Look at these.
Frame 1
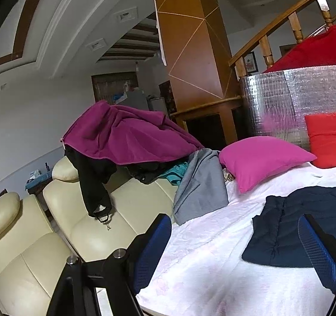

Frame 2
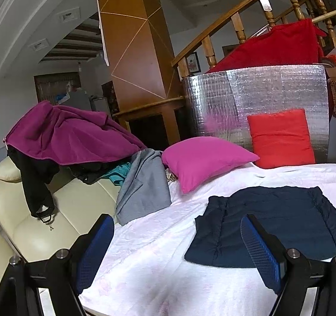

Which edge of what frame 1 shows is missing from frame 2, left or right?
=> left
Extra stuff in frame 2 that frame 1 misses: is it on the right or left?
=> right
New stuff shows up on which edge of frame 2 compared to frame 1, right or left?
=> right
